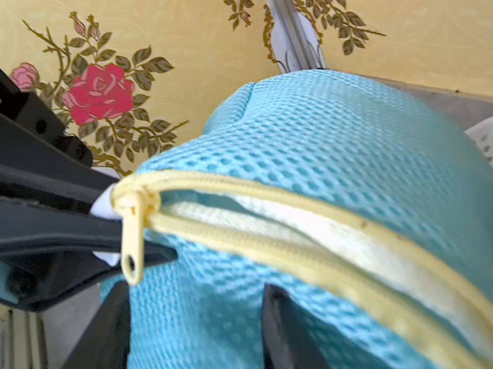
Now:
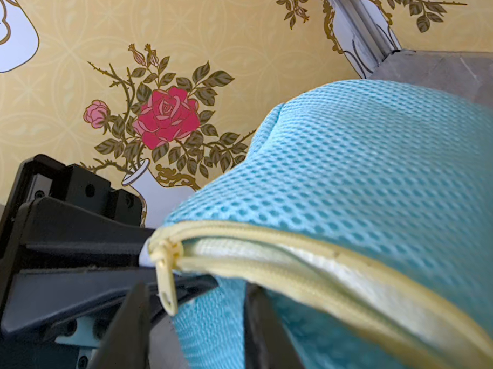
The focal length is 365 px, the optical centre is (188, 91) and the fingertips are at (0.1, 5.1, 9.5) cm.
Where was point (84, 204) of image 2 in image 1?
[36, 134]
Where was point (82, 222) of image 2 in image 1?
[32, 149]
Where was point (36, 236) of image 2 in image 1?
out of view
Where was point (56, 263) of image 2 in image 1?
out of view
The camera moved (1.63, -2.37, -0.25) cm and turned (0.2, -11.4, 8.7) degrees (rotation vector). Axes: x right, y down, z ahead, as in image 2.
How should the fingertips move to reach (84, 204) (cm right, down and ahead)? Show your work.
In image 1: (36, 134)
Lens distortion: small, but non-square pixels can throw off triangulation
Depth ≈ 19.6 cm
Right of the camera ≈ -5.6 cm
Down from the camera ≈ 5.7 cm
Offset = (right, down, depth) - fingertips = (-5.6, 5.7, 19.6) - (0.1, 5.1, 9.5) = (-5.7, 0.6, 10.1) cm
Is that point where the fingertips would close? no
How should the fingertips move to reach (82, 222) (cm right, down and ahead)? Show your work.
In image 1: (32, 149)
Lens distortion: small, but non-square pixels can throw off triangulation
Depth ≈ 15.2 cm
Right of the camera ≈ -4.5 cm
Down from the camera ≈ 5.1 cm
Offset = (right, down, depth) - fingertips = (-4.5, 5.1, 15.2) - (0.1, 5.1, 9.5) = (-4.6, 0.0, 5.7) cm
Is that point where the fingertips would close? no
